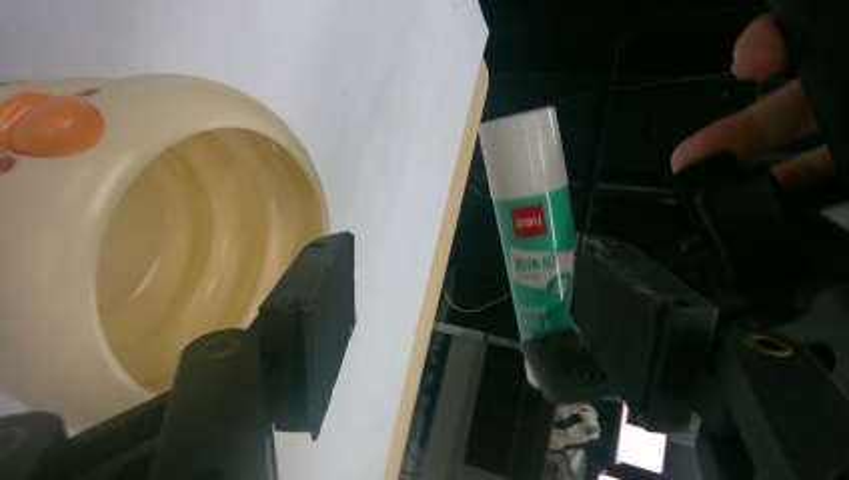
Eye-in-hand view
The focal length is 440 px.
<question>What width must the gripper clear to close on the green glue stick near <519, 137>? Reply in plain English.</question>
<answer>Just about 2.4 cm.</answer>
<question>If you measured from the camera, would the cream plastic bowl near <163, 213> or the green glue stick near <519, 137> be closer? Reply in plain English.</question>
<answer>Pretty sure it's the green glue stick.</answer>
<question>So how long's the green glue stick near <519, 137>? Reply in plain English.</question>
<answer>around 7.3 cm</answer>
